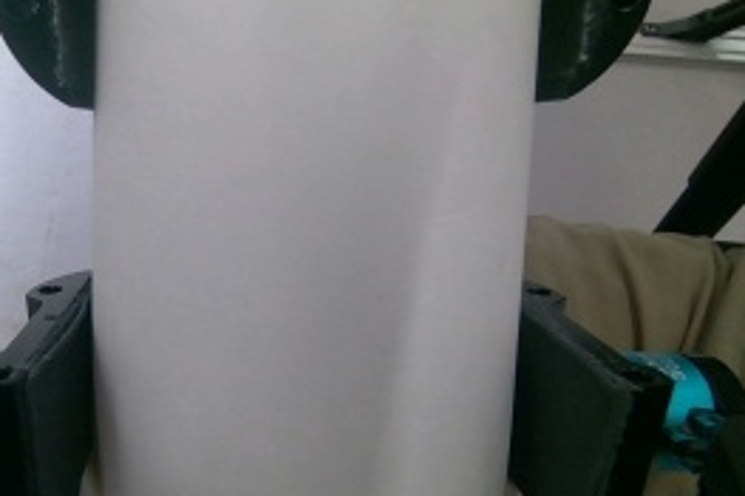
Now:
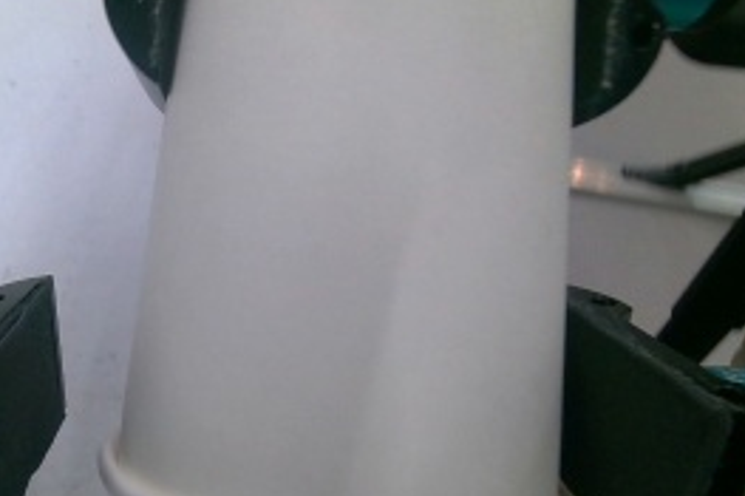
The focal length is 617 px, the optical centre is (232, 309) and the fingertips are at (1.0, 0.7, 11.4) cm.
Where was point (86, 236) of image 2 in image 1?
[63, 166]
